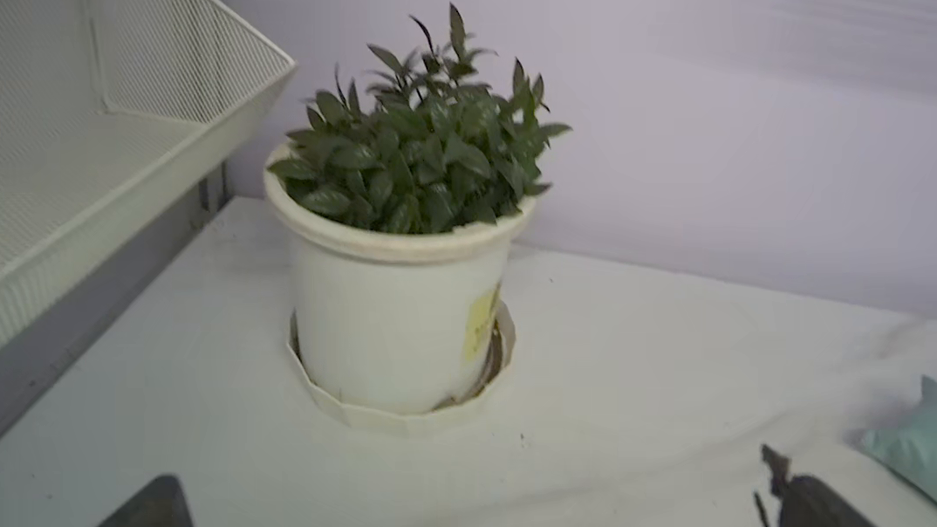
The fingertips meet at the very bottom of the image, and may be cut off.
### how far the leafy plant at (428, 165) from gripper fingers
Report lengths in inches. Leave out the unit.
8.9

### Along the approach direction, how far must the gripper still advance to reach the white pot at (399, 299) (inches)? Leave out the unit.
7.7

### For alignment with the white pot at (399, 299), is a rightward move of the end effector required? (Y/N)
N

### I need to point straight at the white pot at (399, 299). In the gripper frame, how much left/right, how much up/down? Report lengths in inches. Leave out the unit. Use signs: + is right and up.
(-2.0, -4.4)

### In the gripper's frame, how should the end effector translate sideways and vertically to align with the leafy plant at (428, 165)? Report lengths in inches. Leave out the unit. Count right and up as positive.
(-1.3, -1.9)

